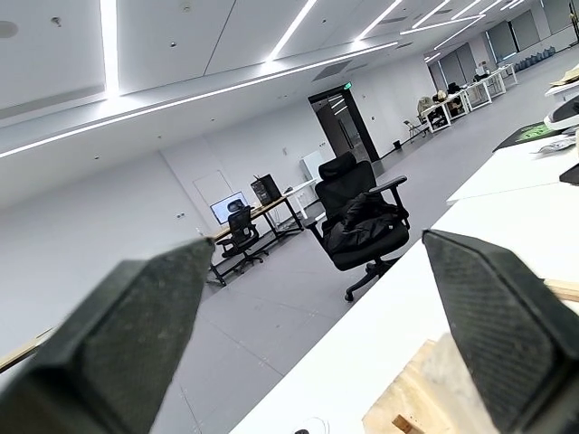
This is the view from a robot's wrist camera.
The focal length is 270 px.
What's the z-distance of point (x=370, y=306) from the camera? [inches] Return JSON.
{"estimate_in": 21.7}
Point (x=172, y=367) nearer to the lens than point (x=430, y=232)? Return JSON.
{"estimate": true}
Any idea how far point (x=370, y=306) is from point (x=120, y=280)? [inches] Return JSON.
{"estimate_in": 21.3}
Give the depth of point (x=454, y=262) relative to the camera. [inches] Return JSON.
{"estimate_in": 3.1}
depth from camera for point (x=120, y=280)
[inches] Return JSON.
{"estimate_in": 2.4}
